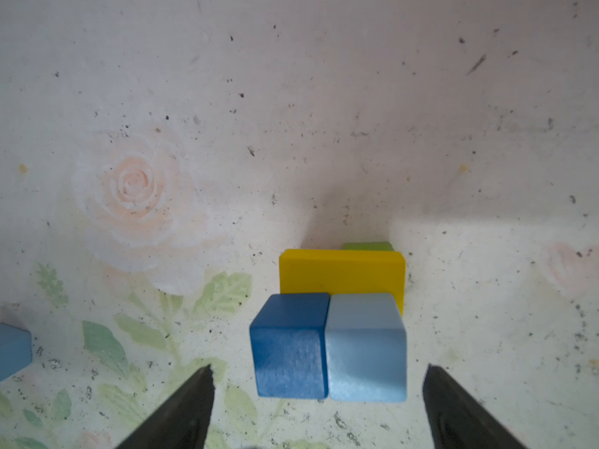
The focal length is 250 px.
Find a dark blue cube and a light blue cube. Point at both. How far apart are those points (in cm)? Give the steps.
Dark blue cube: at (287, 326), depth ≈ 9.7 cm
Light blue cube: at (364, 324), depth ≈ 9.4 cm
Gap in the image plane ≈ 2.9 cm
Depth gap = 9.7 - 9.4 = 0.3 cm
Distance = √(gap in the image plane² + depth gap²) = √(2.9² + 0.3²) = 2.9 cm
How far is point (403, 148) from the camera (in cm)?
14.7
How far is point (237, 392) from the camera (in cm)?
19.7
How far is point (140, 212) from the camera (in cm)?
17.6
